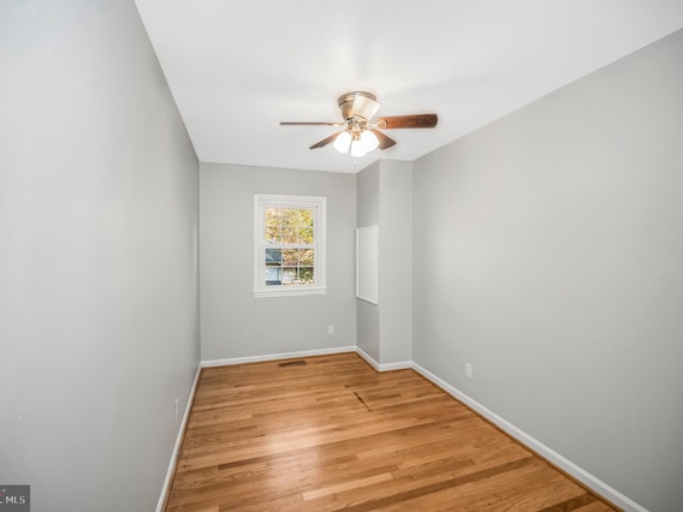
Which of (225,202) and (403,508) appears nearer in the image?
(403,508)

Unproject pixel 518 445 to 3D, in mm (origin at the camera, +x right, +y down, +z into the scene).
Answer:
(1358, 1459, 2398)

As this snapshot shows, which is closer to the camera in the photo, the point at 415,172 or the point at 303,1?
the point at 303,1

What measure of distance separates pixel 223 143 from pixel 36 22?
2.60m

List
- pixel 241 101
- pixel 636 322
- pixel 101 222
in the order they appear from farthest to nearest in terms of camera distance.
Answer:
1. pixel 241 101
2. pixel 636 322
3. pixel 101 222

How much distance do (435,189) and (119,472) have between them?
3369 millimetres

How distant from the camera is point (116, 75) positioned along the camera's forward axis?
110 centimetres

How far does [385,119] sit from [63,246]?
6.15 ft

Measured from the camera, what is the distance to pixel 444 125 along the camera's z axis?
275 centimetres

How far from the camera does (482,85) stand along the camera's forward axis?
2087 mm

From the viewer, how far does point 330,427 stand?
2.59m

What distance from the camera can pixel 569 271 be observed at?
2.11m

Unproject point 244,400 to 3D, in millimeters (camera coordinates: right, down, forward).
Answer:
(-973, 1442, 3003)

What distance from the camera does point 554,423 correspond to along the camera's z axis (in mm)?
2200

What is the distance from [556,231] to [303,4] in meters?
2.10

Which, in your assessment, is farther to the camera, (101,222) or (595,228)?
(595,228)

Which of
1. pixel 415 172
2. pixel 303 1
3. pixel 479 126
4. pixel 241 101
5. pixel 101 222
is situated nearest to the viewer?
pixel 101 222

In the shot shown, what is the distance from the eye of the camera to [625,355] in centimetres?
182

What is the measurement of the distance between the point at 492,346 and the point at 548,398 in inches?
22.0

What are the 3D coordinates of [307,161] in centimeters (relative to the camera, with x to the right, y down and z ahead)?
(-44, -117, 377)

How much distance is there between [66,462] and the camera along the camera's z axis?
77 cm

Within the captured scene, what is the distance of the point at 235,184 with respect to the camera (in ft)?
12.7

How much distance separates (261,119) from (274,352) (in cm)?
291
